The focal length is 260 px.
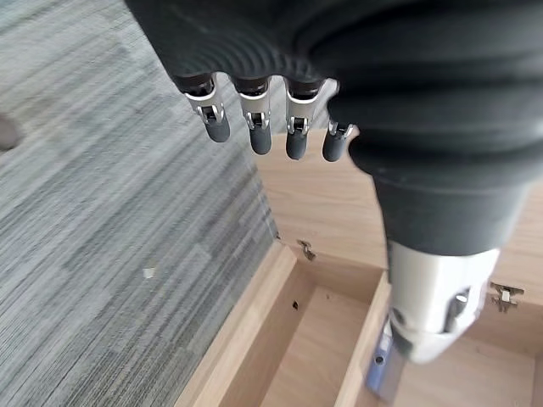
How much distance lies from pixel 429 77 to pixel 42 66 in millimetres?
657

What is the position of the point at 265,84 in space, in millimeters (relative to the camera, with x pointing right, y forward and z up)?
(-5, 130, 66)

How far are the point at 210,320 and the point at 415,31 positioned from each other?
87.0 centimetres

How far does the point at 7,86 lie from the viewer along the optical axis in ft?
1.43

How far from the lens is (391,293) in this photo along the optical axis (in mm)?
77

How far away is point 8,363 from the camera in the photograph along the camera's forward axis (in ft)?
1.53

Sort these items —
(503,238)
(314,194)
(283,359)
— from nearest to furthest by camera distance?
(503,238) < (314,194) < (283,359)

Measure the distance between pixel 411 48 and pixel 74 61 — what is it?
0.67 metres

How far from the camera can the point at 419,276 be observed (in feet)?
0.21

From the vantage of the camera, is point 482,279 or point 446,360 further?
point 446,360

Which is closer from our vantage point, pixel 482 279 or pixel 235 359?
pixel 482 279

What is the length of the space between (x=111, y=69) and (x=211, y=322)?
69.4cm

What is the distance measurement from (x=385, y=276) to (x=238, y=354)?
1.650 feet

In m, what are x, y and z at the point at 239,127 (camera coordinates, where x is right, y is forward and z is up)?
(-0.116, 0.818, 0.280)

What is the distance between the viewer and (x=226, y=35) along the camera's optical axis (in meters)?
0.06

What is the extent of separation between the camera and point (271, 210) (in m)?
0.95

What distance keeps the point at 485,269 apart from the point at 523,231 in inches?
23.58

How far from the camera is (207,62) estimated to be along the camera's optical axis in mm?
77

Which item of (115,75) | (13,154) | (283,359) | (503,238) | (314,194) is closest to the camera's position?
(503,238)

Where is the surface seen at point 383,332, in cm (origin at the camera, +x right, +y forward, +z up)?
(29.7, 74.1, -31.9)

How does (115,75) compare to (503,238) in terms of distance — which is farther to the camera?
(115,75)

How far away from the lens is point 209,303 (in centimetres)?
80.0

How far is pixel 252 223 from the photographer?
2.945 ft
